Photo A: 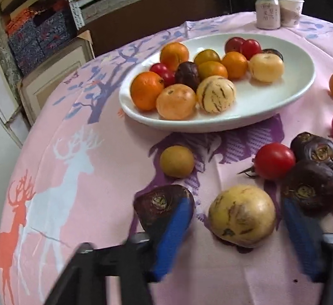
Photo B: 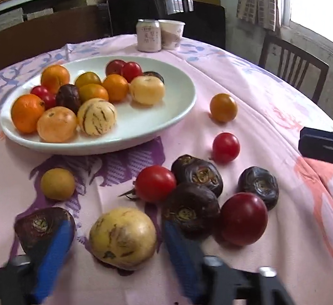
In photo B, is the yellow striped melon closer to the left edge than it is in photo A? yes
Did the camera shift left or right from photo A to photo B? right
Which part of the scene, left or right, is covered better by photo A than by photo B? left
